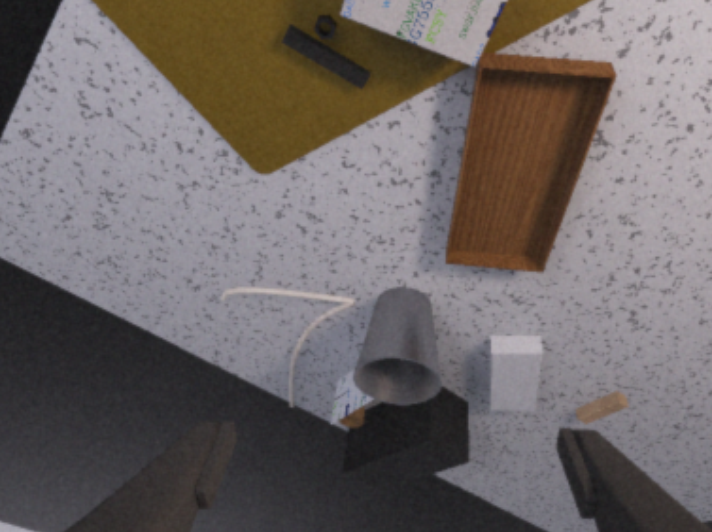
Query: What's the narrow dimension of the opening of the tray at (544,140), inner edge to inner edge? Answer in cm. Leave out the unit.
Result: 8.4
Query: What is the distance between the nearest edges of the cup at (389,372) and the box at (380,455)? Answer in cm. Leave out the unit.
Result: 10.2
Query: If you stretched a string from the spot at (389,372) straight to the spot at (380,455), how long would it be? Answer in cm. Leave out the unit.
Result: 16.6
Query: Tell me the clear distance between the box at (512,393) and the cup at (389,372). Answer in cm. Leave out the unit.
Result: 7.2
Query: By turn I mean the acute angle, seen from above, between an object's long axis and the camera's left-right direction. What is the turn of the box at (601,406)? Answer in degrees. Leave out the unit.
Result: 57
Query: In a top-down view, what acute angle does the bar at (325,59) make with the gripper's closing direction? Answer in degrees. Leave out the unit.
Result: 31
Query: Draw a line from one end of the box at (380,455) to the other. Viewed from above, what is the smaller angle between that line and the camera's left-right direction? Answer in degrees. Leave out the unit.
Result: 49
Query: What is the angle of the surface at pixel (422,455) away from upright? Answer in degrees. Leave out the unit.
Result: 89
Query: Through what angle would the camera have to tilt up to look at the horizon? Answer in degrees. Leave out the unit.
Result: 43
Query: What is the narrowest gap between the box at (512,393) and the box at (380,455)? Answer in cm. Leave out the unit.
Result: 3.2
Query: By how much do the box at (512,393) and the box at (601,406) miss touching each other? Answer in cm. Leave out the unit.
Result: 6.3
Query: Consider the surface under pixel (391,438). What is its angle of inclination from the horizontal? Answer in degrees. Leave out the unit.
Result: 90
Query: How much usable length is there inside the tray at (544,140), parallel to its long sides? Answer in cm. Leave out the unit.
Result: 18.3
